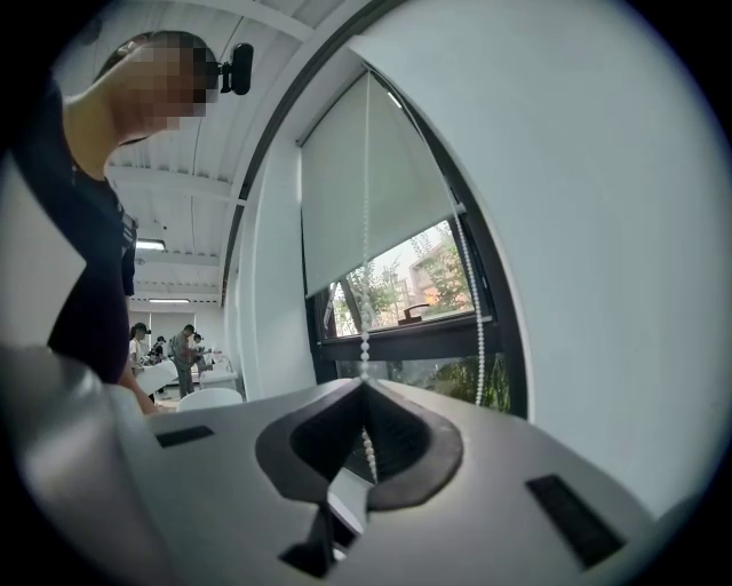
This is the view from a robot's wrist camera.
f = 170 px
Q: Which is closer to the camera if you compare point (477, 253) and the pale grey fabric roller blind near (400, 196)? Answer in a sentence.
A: Point (477, 253) is the nearer one.
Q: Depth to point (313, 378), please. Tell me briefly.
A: Looks like 0.734 metres.
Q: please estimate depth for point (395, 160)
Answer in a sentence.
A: Point (395, 160) sits about 0.463 metres away.
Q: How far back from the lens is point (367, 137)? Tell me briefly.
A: 0.537 metres or so.
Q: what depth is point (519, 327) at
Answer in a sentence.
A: The depth is 0.250 metres.
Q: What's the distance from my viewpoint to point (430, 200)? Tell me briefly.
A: 0.391 metres, roughly.
